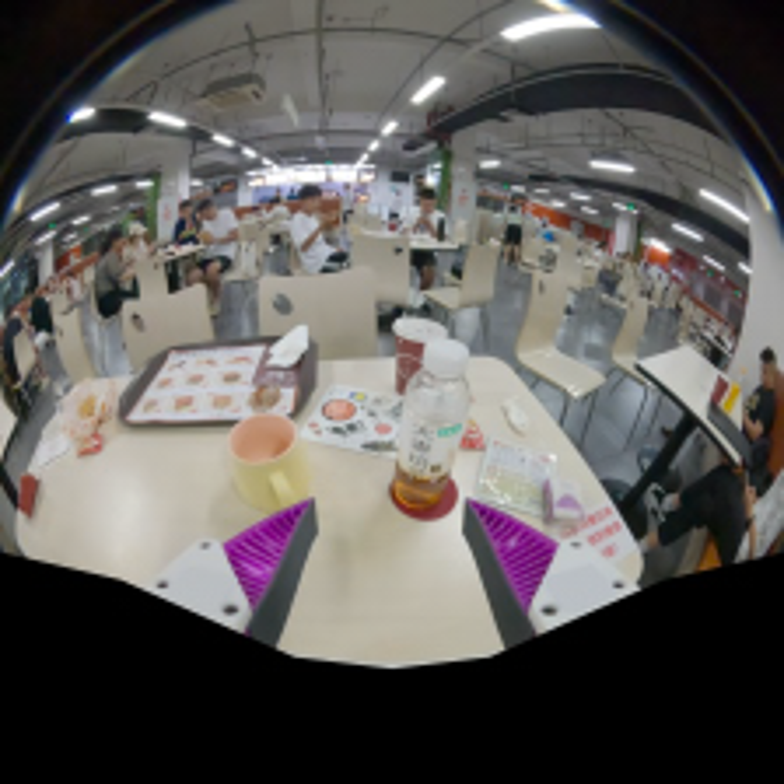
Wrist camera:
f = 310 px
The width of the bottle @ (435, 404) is 0.057 metres.
